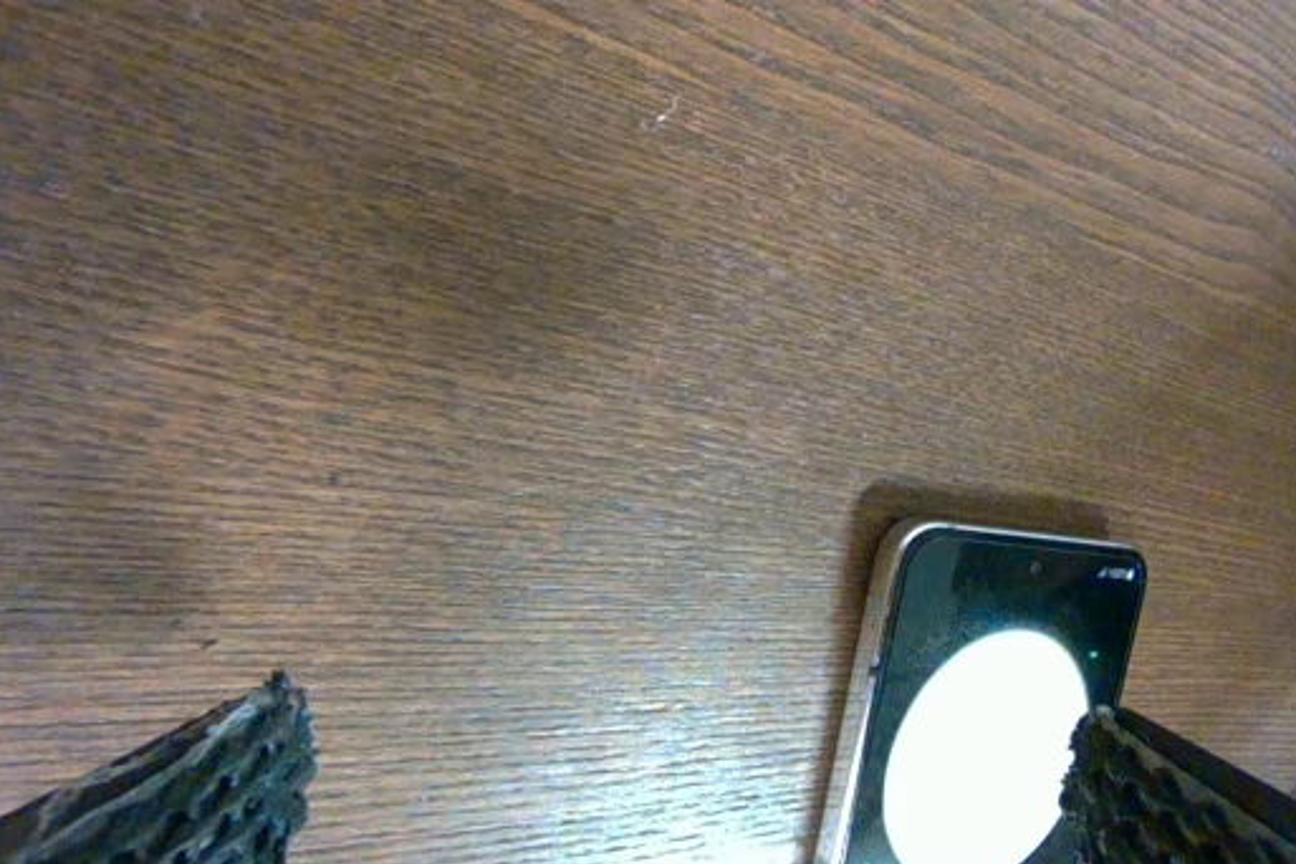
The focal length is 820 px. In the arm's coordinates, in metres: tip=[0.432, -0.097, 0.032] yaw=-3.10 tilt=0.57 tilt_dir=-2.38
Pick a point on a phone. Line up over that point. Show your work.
Phone: at (999, 620)
Spot straight below the gripper: (585, 640)
Offset right in the image ~ 0.084 m
Offset up in the image ~ -0.005 m, after correcting for the viewing angle (in raw pixels, the point is above the landing spot)
Image right, in the arm's axes = (cos(yaw), sin(yaw)) = (cos(-3.10), sin(-3.10)) = (-0.999, -0.042)
Image up, in the arm's axes = (-sin(yaw), cos(yaw)) = (0.042, -0.999)
Move = offset right * image right + offset up * image up = 0.084 * (-0.999, -0.042) + (-0.005) * (0.042, -0.999) = (-0.084, 0.001) m
Target = tip + move = (0.432, -0.097) + (-0.084, 0.001) = (0.348, -0.096) m
Length of the move = sqrt((-0.084)**2 + 0.001**2) = 0.084 m
Lined up before the move (within 0.02 m)? 0.084 >= 0.02, so no
